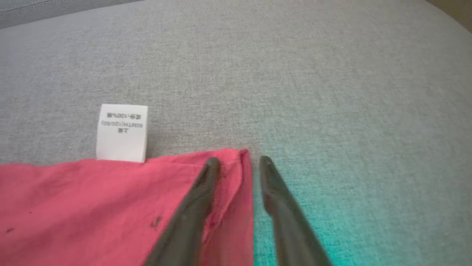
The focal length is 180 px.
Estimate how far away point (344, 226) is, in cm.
9.4
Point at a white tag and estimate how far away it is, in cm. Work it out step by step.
Pixel: (121, 133)
Edges: (120, 160), (123, 104)
Apparent span = √((123 - 120)² + (160 - 104)²) = 56 px
True span ≈ 3.2 cm
Depth = focal length · true span / apparent span = 180 · 3.2 / 56 = 10.3 cm
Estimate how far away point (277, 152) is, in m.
0.110
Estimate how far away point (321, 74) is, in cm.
13.6
